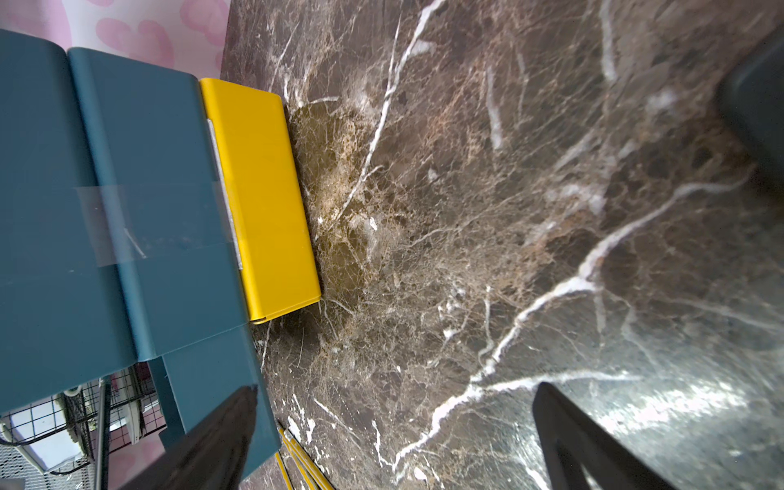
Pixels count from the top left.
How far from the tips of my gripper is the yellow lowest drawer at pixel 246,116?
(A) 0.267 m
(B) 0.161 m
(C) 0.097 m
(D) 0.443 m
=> A
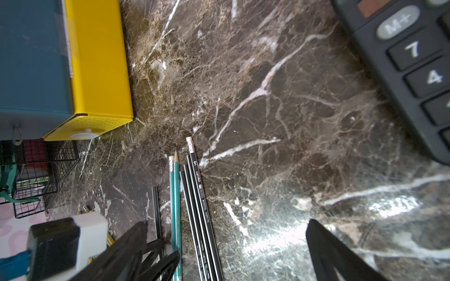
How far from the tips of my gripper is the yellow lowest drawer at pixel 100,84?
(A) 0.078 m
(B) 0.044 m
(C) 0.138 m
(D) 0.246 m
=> D
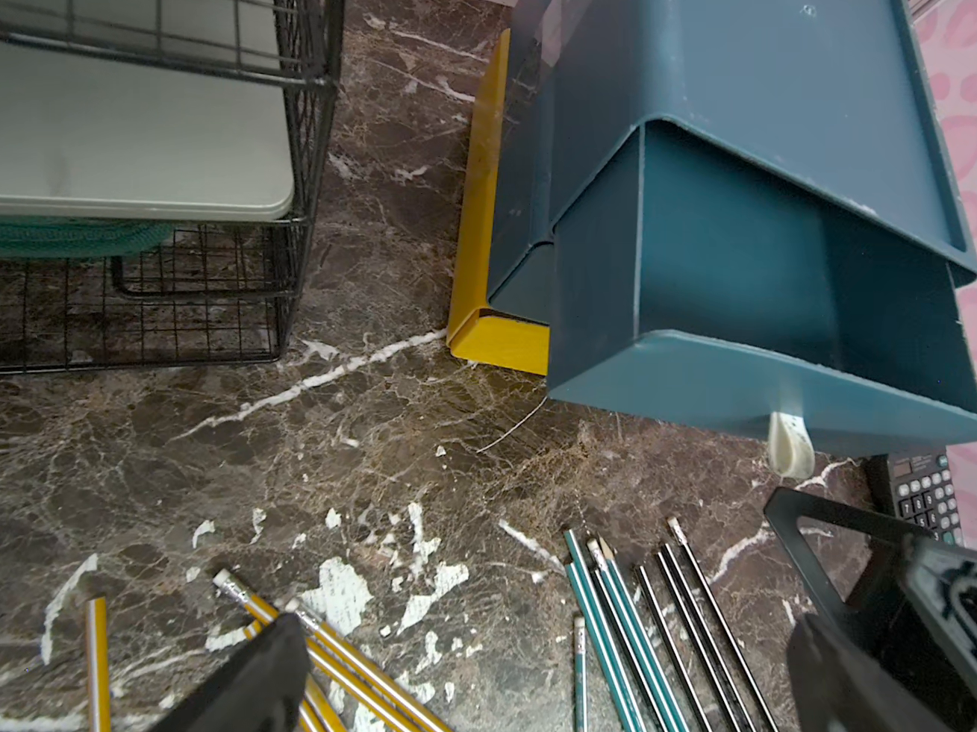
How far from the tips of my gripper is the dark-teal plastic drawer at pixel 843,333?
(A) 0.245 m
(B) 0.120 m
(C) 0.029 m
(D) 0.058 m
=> A
